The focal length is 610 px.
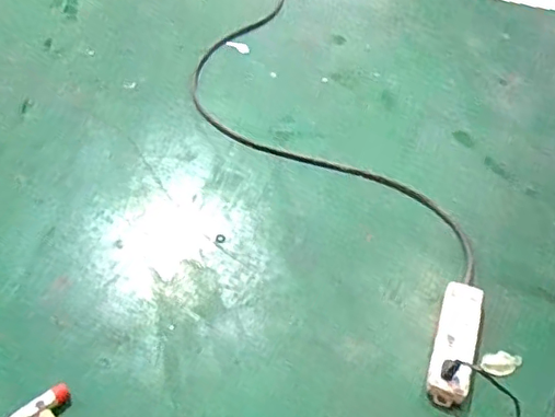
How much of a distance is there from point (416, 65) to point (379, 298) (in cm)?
53.1

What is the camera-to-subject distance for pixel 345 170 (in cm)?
109.3

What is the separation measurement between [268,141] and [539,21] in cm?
70.8

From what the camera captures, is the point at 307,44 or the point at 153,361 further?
the point at 307,44

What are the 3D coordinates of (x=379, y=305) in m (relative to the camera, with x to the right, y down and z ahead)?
(0.154, 0.147, 0.928)

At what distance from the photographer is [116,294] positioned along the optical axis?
894mm

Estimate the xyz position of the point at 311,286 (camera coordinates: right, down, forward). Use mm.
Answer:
(52, 119, 943)

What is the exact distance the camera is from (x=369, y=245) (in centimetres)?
99.0

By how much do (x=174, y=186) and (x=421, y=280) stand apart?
429 millimetres

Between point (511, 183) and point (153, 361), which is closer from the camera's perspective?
point (153, 361)

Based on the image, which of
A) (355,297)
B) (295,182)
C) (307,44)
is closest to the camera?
(355,297)

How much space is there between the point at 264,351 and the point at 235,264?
148mm

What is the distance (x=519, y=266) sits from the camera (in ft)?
3.199

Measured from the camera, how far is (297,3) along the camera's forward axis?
1.331 metres

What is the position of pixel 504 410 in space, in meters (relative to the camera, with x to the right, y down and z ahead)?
(0.296, 0.264, 0.806)

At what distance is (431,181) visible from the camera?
3.515ft

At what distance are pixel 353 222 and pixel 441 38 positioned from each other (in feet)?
1.717

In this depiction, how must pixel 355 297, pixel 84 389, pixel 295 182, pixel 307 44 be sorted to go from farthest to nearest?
pixel 307 44
pixel 295 182
pixel 355 297
pixel 84 389

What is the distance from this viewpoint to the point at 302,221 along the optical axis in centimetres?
101.5

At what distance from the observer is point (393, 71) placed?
119.8 cm

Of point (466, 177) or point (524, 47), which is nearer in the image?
point (466, 177)

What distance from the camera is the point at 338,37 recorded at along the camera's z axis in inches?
49.05

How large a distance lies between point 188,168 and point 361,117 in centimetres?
33.8
